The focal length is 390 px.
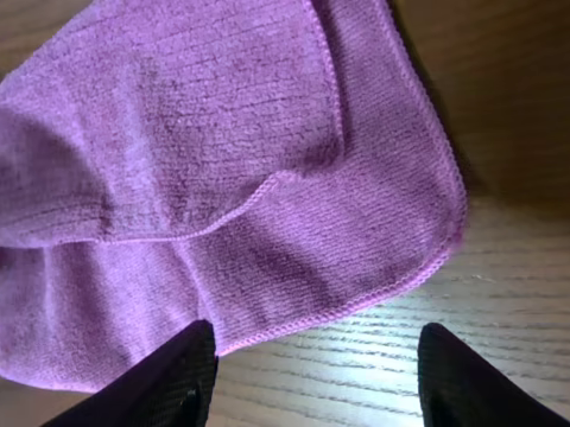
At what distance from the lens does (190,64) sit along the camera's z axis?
0.178 metres

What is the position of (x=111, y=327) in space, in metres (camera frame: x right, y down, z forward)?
(-0.097, 0.064, 0.223)

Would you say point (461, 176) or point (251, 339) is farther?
point (251, 339)

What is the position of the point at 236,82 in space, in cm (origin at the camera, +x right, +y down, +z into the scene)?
(-2.0, -5.7, 16.9)

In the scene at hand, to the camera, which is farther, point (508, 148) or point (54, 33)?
point (54, 33)

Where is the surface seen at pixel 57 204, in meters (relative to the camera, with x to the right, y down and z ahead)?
(-0.122, -0.005, 0.217)

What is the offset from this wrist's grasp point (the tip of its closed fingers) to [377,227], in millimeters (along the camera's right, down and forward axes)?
(29, -29, 54)

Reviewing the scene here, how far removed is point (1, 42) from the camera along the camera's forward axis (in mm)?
257

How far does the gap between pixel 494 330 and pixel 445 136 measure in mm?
72

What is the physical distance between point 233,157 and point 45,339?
0.163m

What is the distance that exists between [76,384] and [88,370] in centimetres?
1.2

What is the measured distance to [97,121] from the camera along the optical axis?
205 mm

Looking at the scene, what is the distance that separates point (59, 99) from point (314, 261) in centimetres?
16.3

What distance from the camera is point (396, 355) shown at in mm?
153

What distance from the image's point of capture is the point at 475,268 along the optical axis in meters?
0.133

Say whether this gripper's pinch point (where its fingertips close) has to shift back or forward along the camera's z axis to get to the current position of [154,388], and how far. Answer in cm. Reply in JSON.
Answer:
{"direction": "back", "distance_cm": 3.1}

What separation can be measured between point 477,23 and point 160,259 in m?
0.172

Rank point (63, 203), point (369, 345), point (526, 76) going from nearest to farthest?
point (526, 76) → point (369, 345) → point (63, 203)

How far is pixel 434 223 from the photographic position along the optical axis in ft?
0.450

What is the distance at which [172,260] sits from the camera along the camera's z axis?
0.196 metres

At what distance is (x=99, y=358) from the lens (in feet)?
0.730

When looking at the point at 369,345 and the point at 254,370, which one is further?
the point at 254,370

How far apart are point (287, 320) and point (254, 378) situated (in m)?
0.048

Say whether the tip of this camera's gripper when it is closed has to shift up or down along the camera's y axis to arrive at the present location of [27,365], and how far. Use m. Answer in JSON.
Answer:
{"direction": "down", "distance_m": 0.054}

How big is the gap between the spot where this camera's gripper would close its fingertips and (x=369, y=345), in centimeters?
7.2

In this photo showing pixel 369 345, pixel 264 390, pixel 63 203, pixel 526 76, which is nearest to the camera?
pixel 526 76

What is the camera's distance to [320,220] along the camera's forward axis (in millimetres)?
160
